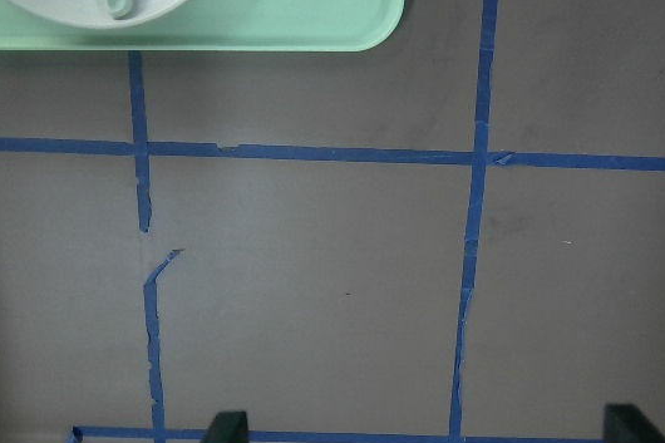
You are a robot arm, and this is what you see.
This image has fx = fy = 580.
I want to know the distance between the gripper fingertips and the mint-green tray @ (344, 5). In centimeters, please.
30.6cm
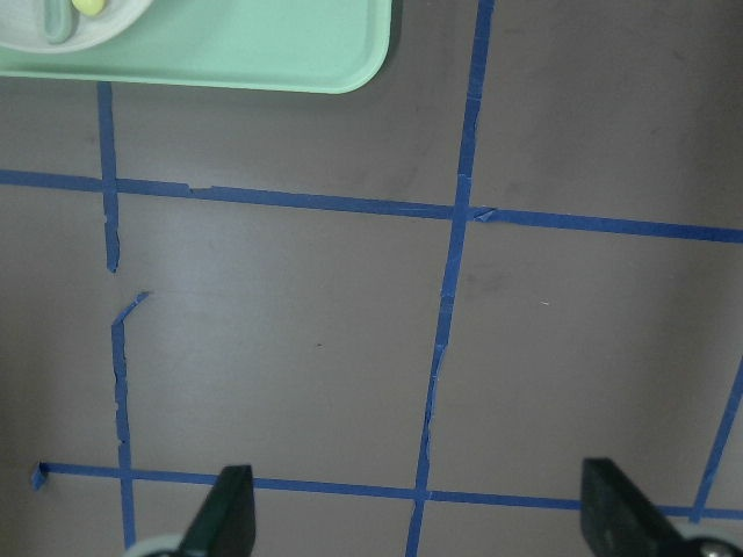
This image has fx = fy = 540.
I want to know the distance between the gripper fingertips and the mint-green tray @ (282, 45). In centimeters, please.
28.5cm
